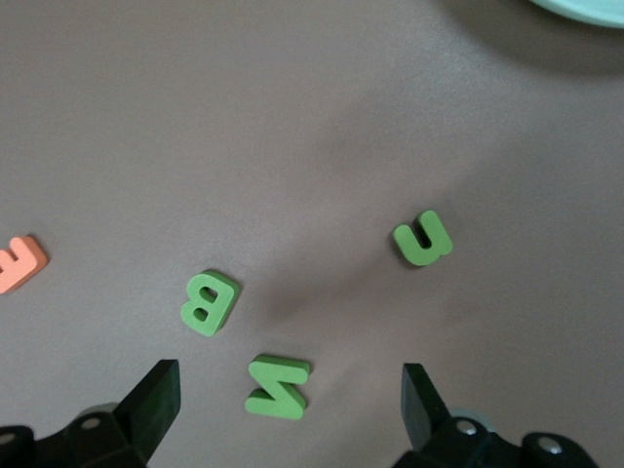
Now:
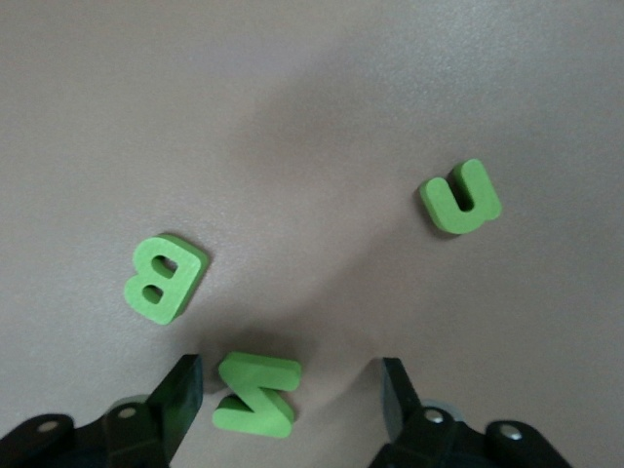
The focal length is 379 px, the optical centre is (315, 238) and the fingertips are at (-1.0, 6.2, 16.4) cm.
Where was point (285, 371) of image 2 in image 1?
[297, 369]
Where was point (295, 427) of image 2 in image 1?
[306, 412]
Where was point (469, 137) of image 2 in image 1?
[427, 193]
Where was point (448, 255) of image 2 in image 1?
[416, 281]
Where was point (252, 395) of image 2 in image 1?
[273, 387]
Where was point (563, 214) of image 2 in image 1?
[501, 247]
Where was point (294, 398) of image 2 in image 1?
[305, 390]
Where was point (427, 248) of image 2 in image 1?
[400, 275]
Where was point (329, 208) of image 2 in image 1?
[325, 248]
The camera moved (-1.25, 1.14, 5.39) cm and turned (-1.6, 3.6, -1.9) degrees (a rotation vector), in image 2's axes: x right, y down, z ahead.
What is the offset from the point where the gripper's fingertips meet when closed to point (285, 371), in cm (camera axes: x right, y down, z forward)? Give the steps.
Same point in image 1: (297, 369)
Lens distortion: small
Corrected for the turn = (297, 369) rotated by (1.6, -3.6, 1.9) degrees = (269, 357)
Disparity in x = 269 − 285 = -16 px
Pixels from centre = 269 − 315 = -46 px
Depth = (focal length × move right − pixels from centre × move ahead) ÷ disparity = (379 × (-1.25) − (-46) × 5.39) ÷ (-16) = (-473.75 − (-247.94)) ÷ (-16) = -225.81 ÷ (-16) = 14.1 cm
Right of the camera = (x − centre x) × depth ÷ focal length = (285 − 315) × 14.1 ÷ 379 = -1.1 cm
Down from the camera = (y − centre y) × depth ÷ focal length = (371 − 238) × 14.1 ÷ 379 = 4.9 cm
From the fingertips = (right, down, depth) − fingertips = (-1.1, 4.9, 14.1) − (-1.0, 6.2, 16.4) = (-0.1, -1.3, -2.3) cm
Between the fingers? maybe
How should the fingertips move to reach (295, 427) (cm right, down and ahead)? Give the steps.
Same point in image 1: (306, 412)
Lens distortion: small
Corrected for the turn = (306, 412) rotated by (1.6, -3.6, 1.9) degrees = (277, 399)
Disparity in y = 399 − 427 = -28 px
Pixels from centre = 399 − 238 = 161 px
Depth = (focal length × move down − pixels from centre × move ahead) ÷ disparity = (379 × 1.14 − 161 × 5.39) ÷ (-28) = (432.06 − 867.79) ÷ (-28) = -435.73 ÷ (-28) = 15.6 cm
Right of the camera = (x − centre x) × depth ÷ focal length = (295 − 315) × 15.6 ÷ 379 = -0.8 cm
Down from the camera = (y − centre y) × depth ÷ focal length = (427 − 238) × 15.6 ÷ 379 = 7.8 cm
From the fingertips = (right, down, depth) − fingertips = (-0.8, 7.8, 15.6) − (-1.0, 6.2, 16.4) = (0.2, 1.6, -0.8) cm
Between the fingers? maybe
